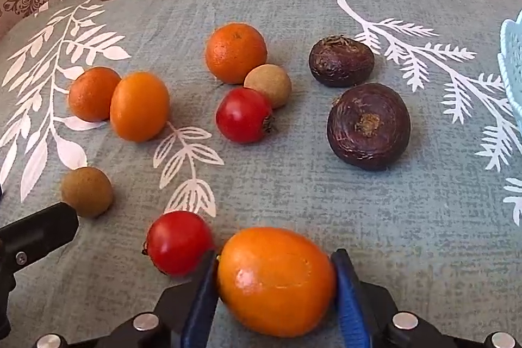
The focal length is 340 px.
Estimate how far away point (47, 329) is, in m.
0.117
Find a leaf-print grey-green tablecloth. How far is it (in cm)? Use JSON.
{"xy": [385, 211], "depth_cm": 14.1}
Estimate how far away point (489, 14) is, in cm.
23.6
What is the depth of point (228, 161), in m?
0.169
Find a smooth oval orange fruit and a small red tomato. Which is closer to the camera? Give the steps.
Smooth oval orange fruit: pixel (277, 281), depth ≈ 9.8 cm
Small red tomato: pixel (179, 242), depth ≈ 12.1 cm
Comparison: 9.8 < 12.1
Answer: smooth oval orange fruit
